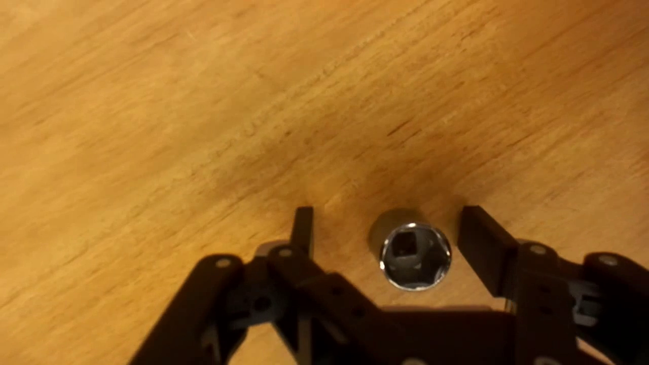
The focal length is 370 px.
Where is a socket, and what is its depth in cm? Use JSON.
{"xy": [416, 256], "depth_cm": 14.6}
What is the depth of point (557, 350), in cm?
7.2
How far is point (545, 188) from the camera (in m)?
0.160
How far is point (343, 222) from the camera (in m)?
0.159
